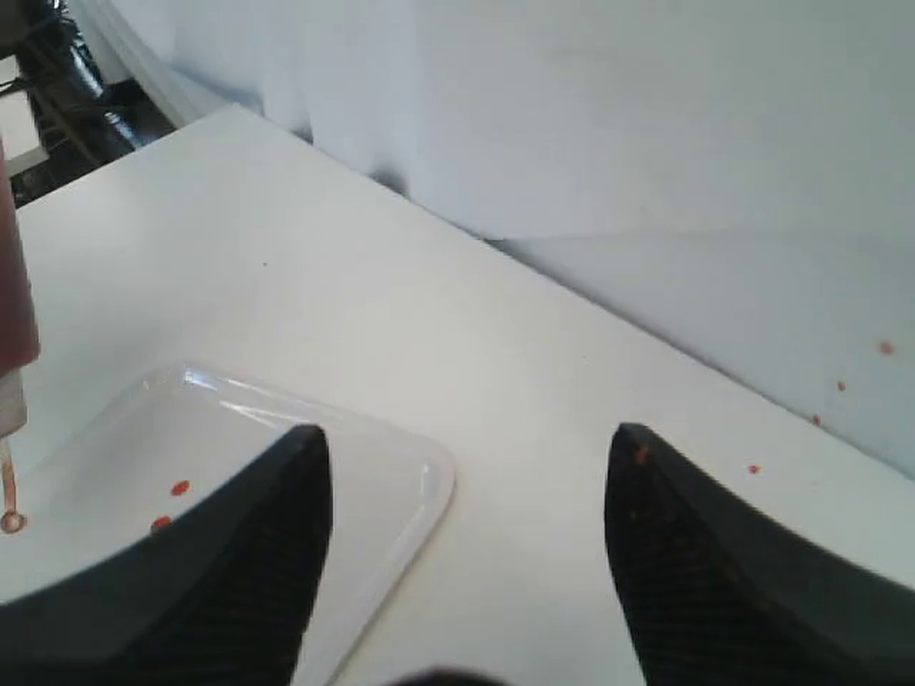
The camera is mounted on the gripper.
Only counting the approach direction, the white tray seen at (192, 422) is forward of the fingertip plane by 27.5 cm.
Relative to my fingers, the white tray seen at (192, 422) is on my left.
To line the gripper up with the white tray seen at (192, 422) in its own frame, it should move 15.6 cm to the left and 13.4 cm down.
